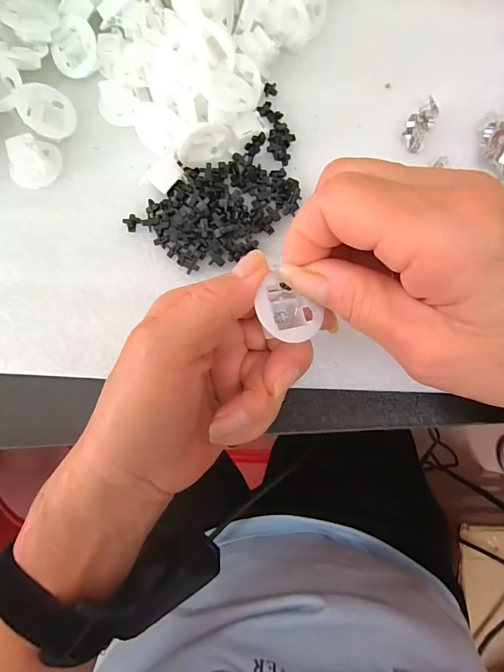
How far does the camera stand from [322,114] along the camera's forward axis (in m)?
0.259

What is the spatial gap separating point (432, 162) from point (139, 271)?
19.3 cm

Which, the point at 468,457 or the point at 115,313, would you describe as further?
the point at 468,457

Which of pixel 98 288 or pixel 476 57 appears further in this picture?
pixel 476 57

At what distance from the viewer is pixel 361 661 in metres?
0.247

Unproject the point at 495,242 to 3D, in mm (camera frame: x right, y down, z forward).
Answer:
(65, -25, 105)

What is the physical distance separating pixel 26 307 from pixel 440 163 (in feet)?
0.870

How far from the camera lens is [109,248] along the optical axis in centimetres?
24.0

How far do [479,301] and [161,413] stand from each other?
11.6 cm

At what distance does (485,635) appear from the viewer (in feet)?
1.410

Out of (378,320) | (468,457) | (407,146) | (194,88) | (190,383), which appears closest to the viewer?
(378,320)

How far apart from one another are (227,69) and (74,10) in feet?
0.341

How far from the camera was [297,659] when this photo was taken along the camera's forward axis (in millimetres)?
241

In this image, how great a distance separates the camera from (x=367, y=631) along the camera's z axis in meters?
0.257

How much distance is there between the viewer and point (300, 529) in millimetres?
353

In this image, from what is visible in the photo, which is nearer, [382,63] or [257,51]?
[257,51]

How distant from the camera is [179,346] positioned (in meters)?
0.152

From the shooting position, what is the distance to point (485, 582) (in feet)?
1.494

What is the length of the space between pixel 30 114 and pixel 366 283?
0.750ft

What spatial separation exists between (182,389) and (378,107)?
22.9cm

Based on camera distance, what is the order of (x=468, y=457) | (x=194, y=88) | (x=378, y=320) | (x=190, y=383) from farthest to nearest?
1. (x=468, y=457)
2. (x=194, y=88)
3. (x=190, y=383)
4. (x=378, y=320)

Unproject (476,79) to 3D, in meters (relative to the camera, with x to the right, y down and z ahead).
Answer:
(0.147, -0.169, 0.260)

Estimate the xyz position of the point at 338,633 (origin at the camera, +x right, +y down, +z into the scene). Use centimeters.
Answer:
(5.5, 18.9, 25.2)
